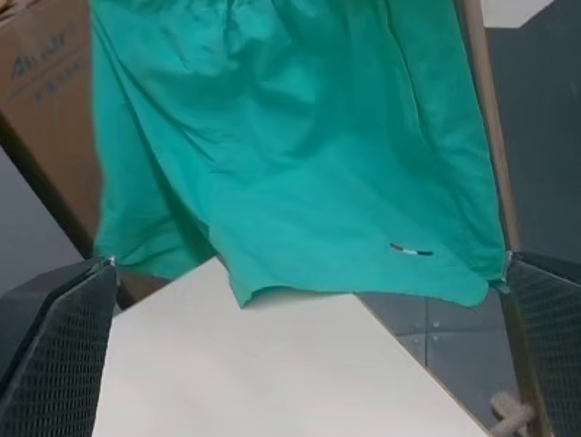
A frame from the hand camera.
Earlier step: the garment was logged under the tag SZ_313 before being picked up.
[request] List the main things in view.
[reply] Green shorts, two gripper fingers, white tabletop, cardboard box, grey floor
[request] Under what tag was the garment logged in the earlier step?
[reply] SZ_313
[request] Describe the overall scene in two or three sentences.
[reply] A pair of green shorts is held up by two dark gripper fingers, one at each side of the view. Below is a white surface, with a brown cardboard box at the upper left and a grey floor to the right.
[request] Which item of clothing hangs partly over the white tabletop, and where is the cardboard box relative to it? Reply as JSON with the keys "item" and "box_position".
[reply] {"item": "shorts", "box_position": "behind it, to the left"}
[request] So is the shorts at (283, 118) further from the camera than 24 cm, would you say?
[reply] Yes.
